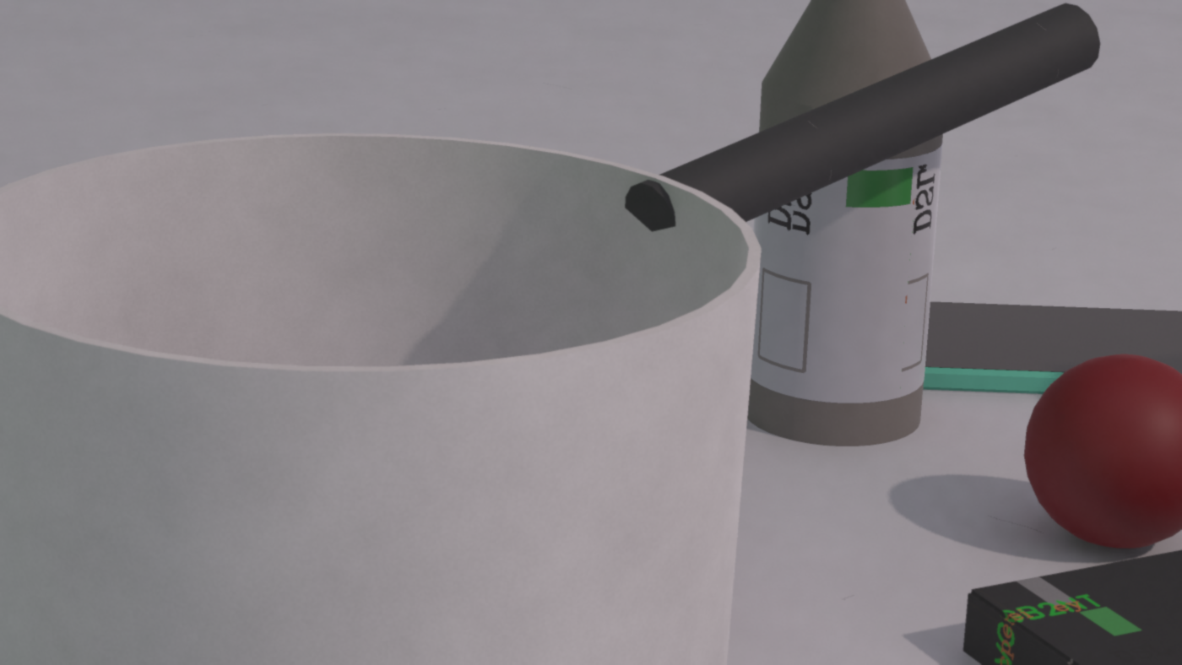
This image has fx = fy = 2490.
The estimated depth of the pot located at 419,461 from the camera is 53.0 cm.
The estimated depth of the ball located at 1110,451 from the camera is 70.3 cm.
The estimated depth of the spot at pixel 812,342 from the camera is 79.6 cm.
